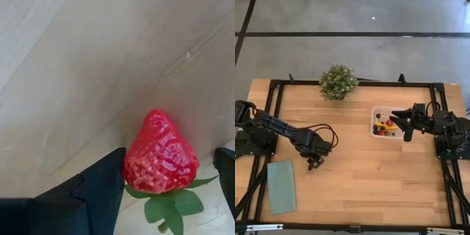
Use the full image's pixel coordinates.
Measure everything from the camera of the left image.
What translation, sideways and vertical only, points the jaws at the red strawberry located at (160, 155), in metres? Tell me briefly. Slide 0.005 meters to the left and 0.012 meters up.
